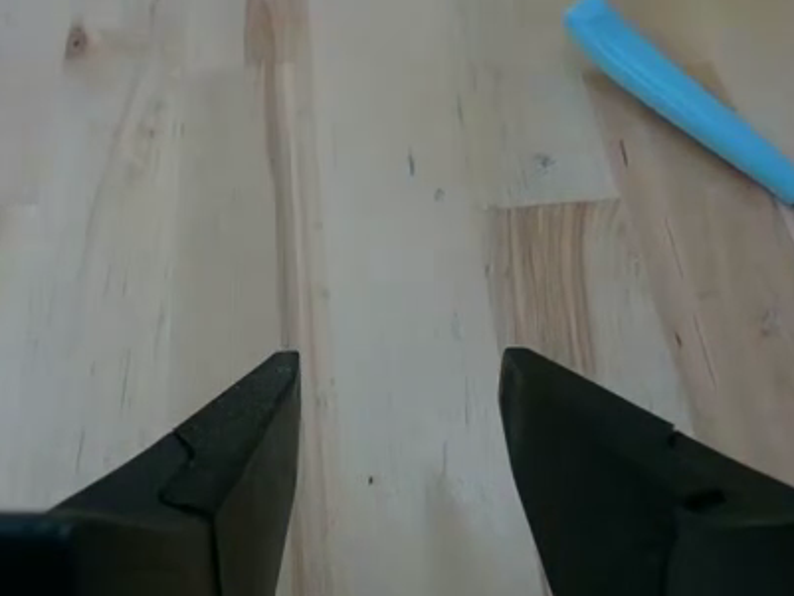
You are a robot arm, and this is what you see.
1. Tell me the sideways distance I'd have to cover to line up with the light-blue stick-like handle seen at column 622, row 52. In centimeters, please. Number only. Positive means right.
7.5
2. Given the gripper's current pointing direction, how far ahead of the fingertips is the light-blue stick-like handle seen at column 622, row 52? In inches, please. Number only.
4.3
